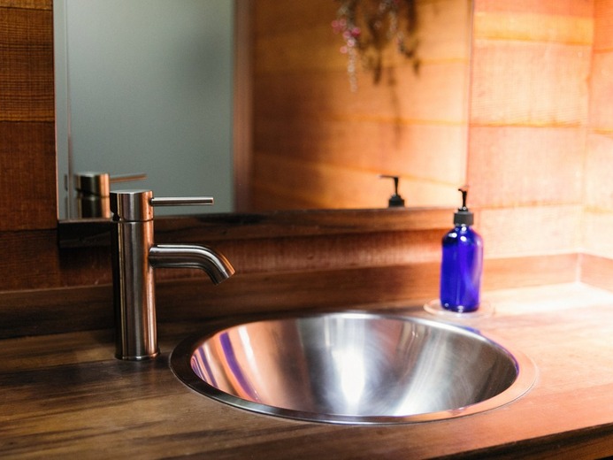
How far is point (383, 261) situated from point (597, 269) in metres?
0.49

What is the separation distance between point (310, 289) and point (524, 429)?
1.98ft

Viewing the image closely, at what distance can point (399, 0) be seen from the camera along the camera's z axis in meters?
1.45

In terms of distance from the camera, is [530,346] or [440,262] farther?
[440,262]

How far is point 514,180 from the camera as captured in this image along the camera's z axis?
1.57 metres

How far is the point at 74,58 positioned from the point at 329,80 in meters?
0.48

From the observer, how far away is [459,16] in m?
1.47

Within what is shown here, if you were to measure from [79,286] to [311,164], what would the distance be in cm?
49

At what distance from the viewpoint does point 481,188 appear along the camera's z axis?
5.05ft

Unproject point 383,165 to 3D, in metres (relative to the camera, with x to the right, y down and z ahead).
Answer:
(0.15, -0.13, 1.46)

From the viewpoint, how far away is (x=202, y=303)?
52.6 inches

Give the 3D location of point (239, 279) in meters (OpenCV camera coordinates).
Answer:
(-0.12, 0.09, 1.36)

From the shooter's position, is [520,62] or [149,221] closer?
[149,221]

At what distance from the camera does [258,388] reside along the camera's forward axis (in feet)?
3.86

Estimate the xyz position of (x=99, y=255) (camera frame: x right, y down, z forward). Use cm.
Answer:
(-36, 4, 126)

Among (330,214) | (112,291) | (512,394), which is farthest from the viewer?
(330,214)

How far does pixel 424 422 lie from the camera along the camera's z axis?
2.96 feet

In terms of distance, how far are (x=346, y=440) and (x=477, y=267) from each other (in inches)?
24.8

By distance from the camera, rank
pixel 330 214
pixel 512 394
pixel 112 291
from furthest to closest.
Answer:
pixel 330 214 > pixel 112 291 > pixel 512 394

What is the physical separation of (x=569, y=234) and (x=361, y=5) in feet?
2.28

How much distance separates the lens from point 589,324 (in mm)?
1341

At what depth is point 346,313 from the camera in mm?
1352
